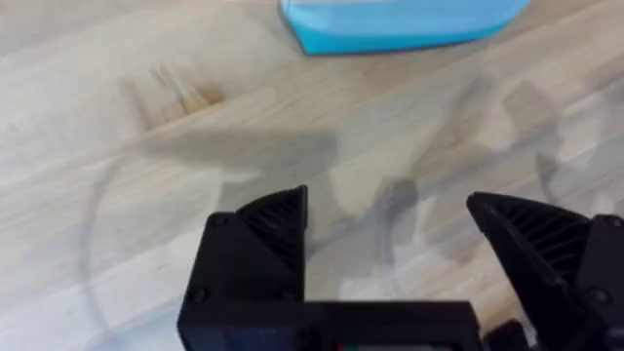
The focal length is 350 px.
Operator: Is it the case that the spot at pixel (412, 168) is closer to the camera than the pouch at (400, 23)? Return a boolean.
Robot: false
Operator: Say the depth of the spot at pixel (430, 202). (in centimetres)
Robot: 36.2 centimetres
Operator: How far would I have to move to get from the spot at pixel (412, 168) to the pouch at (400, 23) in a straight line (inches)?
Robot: 5.3 inches
